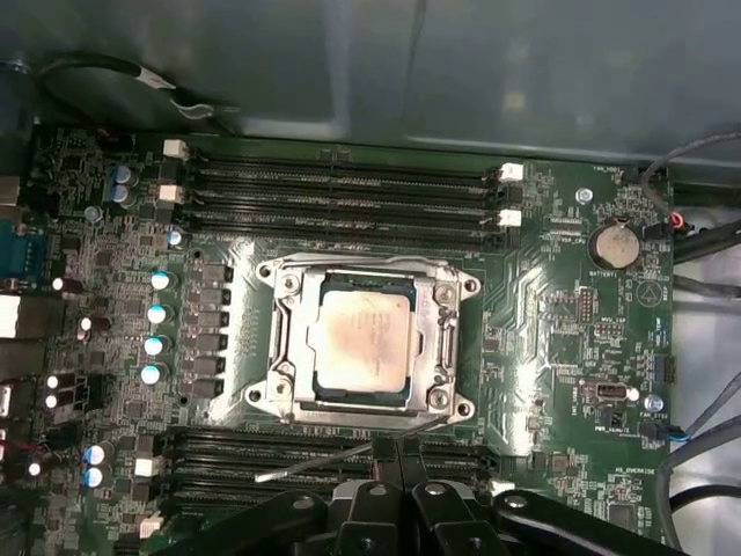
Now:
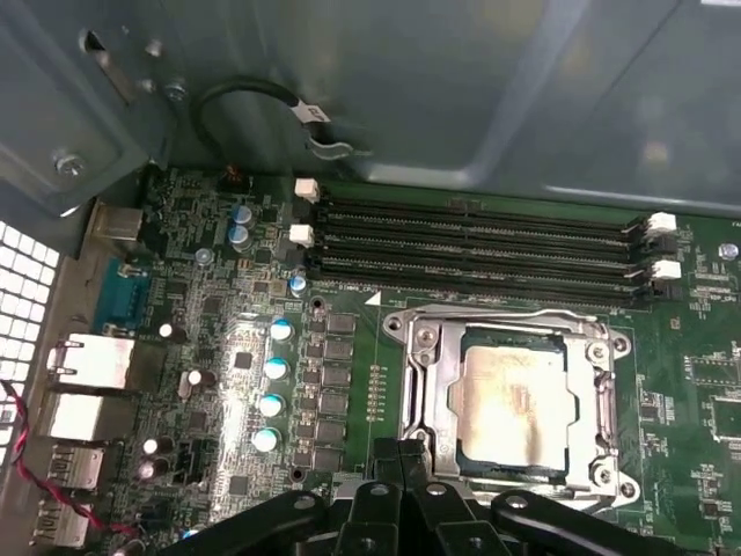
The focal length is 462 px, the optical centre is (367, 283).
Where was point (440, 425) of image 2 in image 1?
[300, 359]
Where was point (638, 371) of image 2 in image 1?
[486, 309]
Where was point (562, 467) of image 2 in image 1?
[403, 392]
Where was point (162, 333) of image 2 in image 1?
[55, 286]
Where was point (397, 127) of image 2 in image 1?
[246, 90]
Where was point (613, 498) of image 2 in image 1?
[448, 416]
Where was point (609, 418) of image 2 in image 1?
[450, 351]
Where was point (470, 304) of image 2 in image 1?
[335, 251]
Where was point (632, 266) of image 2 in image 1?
[486, 214]
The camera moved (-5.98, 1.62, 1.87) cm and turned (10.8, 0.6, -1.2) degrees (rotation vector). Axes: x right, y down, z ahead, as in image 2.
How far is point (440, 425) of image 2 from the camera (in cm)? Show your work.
In image 1: (300, 359)
Lens distortion: small
With the camera's turn undone = (300, 359) rotated by (-10.8, -0.6, 1.2) degrees = (289, 451)
Disparity in x = 289 − 440 = -151 px
Pixels from centre = 289 − 367 = -78 px
Depth = (focal length × move right − pixels from centre × move ahead) ÷ disparity = (462 × (-5.98) − (-78) × 1.87) ÷ (-151) = (-2762.76 − (-145.86)) ÷ (-151) = -2616.9 ÷ (-151) = 17.3 cm
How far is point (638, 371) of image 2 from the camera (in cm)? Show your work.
In image 1: (486, 309)
Lens distortion: small
With the camera's turn undone = (486, 309) rotated by (-10.8, -0.6, 1.2) degrees = (483, 401)
Disparity in x = 483 − 638 = -155 px
Pixels from centre = 483 − 367 = 116 px
Depth = (focal length × move right − pixels from centre × move ahead) ÷ disparity = (462 × (-5.98) − 116 × 1.87) ÷ (-155) = (-2762.76 − 216.92) ÷ (-155) = -2979.68 ÷ (-155) = 19.2 cm
